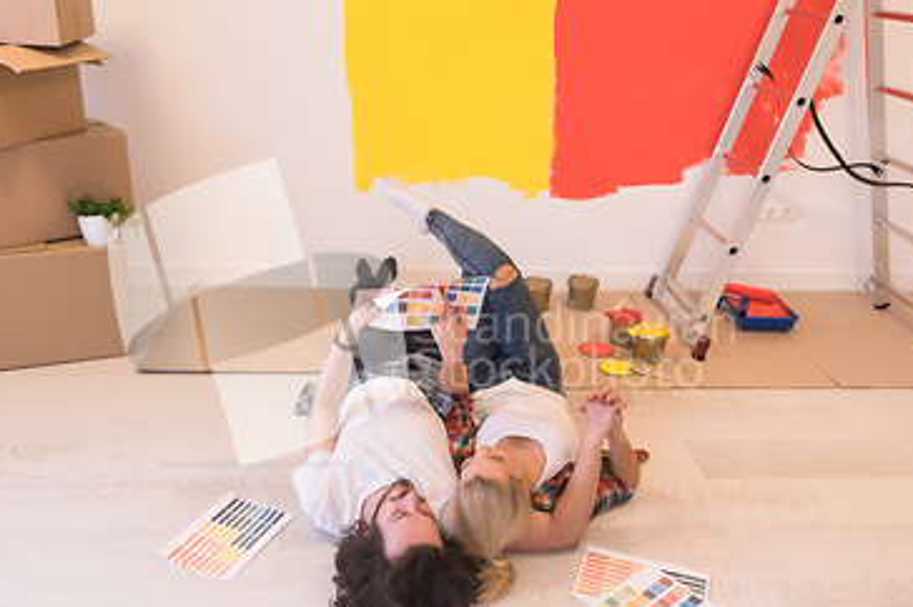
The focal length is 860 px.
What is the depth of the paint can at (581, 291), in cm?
301.4
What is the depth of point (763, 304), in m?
2.908
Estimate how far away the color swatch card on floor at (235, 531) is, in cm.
187.0
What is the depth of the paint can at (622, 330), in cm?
286.4
